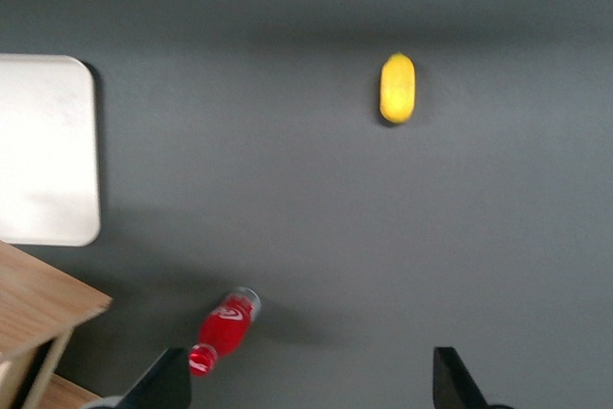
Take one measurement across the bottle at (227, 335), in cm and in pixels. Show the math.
Real size ≈ 5.2 cm
Edges: (204, 321), (240, 343)
Apparent size = √((240 − 204)² + (343 − 321)²) = 42 px
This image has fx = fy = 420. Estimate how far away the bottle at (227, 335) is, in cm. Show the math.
Depth = focal length × real size ÷ apparent size = 420 × 5.2 ÷ 42 = 52.0 cm
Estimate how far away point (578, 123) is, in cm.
58.1
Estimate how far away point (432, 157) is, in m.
0.590
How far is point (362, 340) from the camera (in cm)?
62.8
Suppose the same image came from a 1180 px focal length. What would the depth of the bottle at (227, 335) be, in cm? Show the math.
Depth = focal length × real size ÷ apparent size = 1180 × 5.2 ÷ 42 = 146.1 cm
